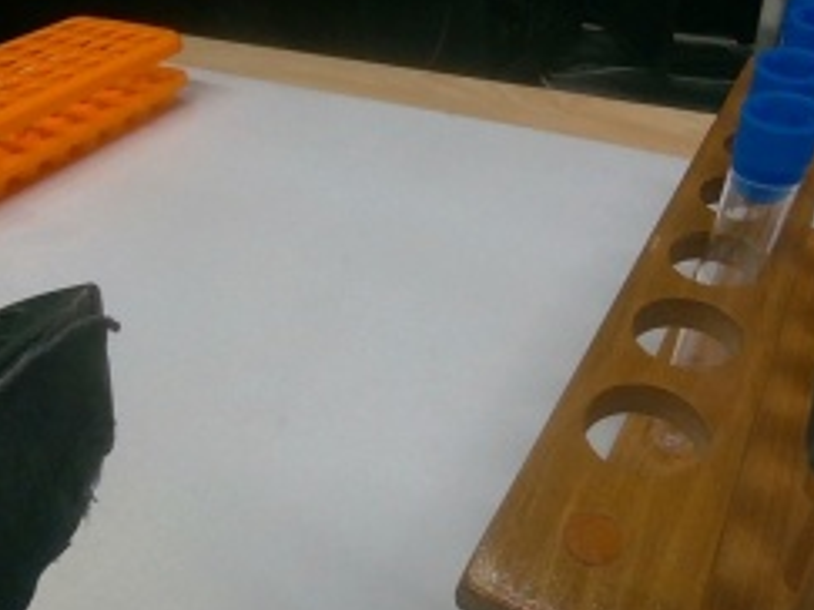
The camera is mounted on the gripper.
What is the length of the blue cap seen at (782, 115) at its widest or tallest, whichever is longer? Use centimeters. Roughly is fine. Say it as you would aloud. two centimetres
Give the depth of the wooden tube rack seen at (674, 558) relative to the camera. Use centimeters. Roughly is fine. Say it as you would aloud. twelve centimetres
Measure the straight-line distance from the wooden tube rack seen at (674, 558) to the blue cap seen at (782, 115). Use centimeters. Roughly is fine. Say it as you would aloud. ten centimetres
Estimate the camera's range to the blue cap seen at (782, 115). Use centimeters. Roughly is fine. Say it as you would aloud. fifteen centimetres
